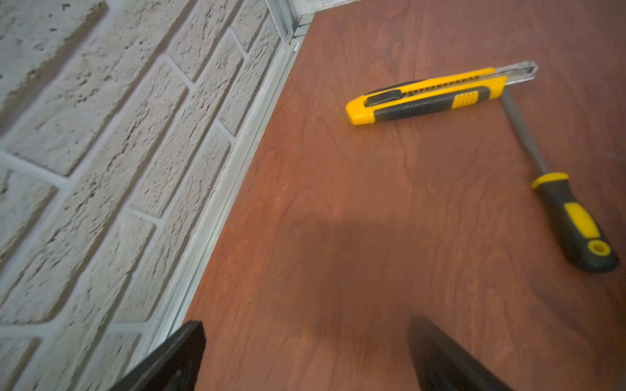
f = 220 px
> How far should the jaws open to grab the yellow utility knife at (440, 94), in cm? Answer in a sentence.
I'd say 3.3 centimetres.
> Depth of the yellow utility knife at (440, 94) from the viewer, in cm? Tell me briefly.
Roughly 20.7 centimetres.
